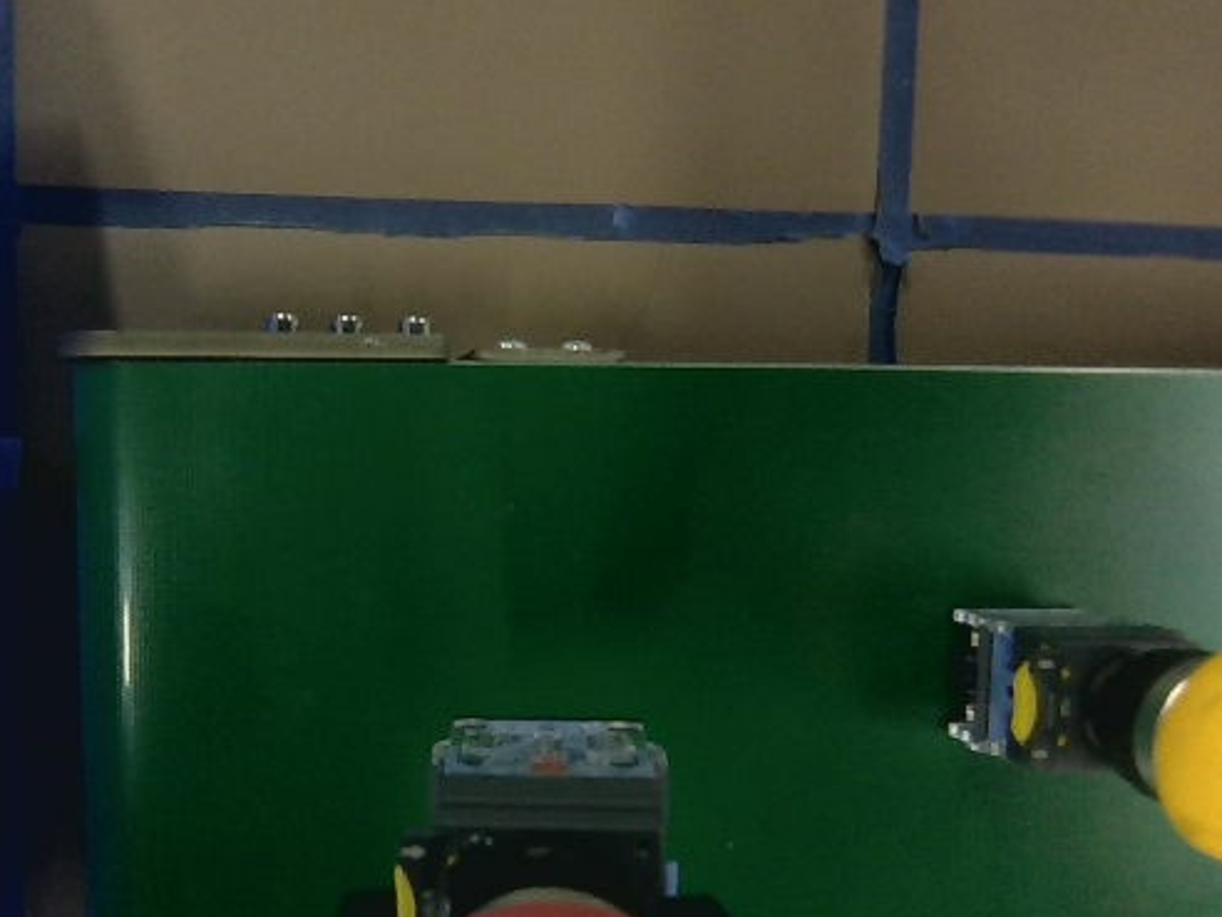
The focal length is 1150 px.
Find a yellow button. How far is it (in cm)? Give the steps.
Location: (1183, 721)
Endpoints: (1192, 677), (1192, 843)
Size in the image = 843 - 677 = 166 px
Actual size: about 3.1 cm
Depth = focal length * actual size / size in the image = 1150 * 3.1 / 166 = 21.5 cm
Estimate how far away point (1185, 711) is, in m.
0.215
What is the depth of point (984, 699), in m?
0.253
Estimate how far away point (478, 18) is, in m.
0.306
